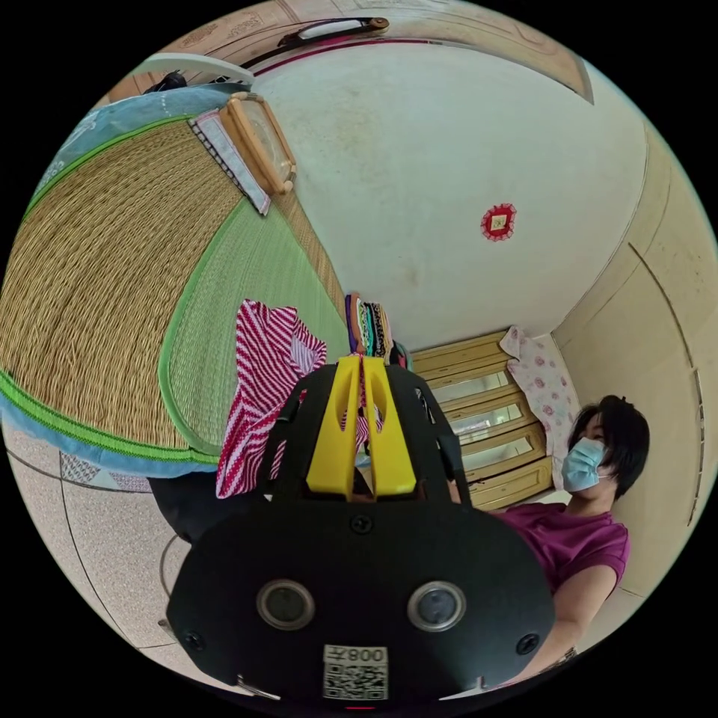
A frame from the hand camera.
### For this image, determine the depth of the spot at pixel (539, 367).
[A] 236.7 centimeters
[B] 410.7 centimeters
A

### Distance between the spot at pixel (216, 219) and the spot at pixel (425, 194) please
[A] 125.2 centimeters
[B] 554.0 centimeters
[C] 59.5 centimeters
[D] 263.3 centimeters
A

### I want to know how far the spot at pixel (425, 194) is from the camera.
[A] 104.1 centimeters
[B] 245.5 centimeters
[C] 159.9 centimeters
[D] 67.8 centimeters
A

### How far do you reckon the spot at pixel (461, 332) is from the spot at pixel (226, 351)?
[A] 143.3 centimeters
[B] 69.5 centimeters
[C] 295.2 centimeters
C

### Please tell me the depth of the spot at pixel (216, 219) as seen from the camera.
[A] 69.2 centimeters
[B] 38.3 centimeters
B

